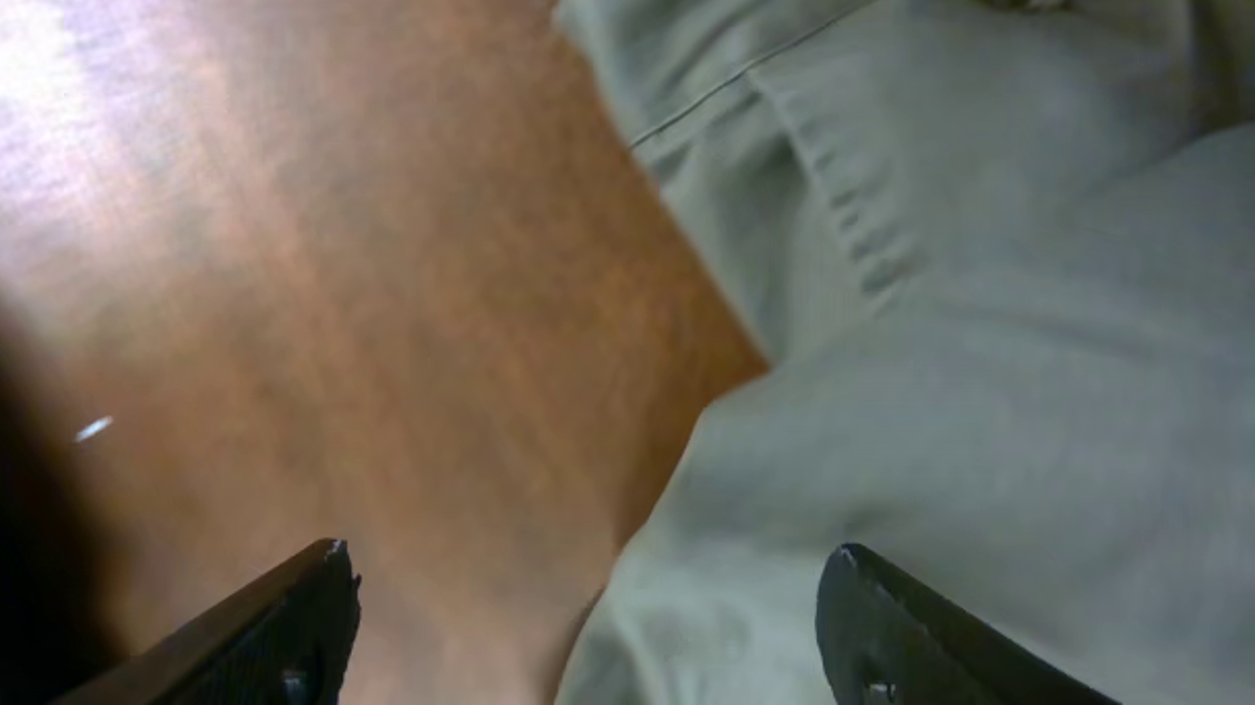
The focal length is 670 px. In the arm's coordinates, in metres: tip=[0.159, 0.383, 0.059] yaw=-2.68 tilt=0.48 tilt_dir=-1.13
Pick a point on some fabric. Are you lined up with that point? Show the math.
Fabric: at (950, 168)
Spot straight below the gripper: (584, 487)
Gap right in the image ≈ 0.074 m
Gap up in the image ≈ 0.070 m
Image right, in the arm's axes = (cos(yaw), sin(yaw)) = (cos(-2.68), sin(-2.68)) = (-0.895, -0.445)
Image up, in the arm's axes = (-sin(yaw), cos(yaw)) = (0.445, -0.895)
Move = gap right · image right + gap up · image up = 0.074 · (-0.895, -0.445) + 0.070 · (0.445, -0.895) = (-0.035, -0.096) m
Goal = tip + move = (0.159, 0.383) + (-0.035, -0.096) = (0.124, 0.287) m
Distance to move = √((-0.035)² + (-0.096)²) = 0.102 m
Lined up (within 0.02 m)? 0.102 ≥ 0.02, so no
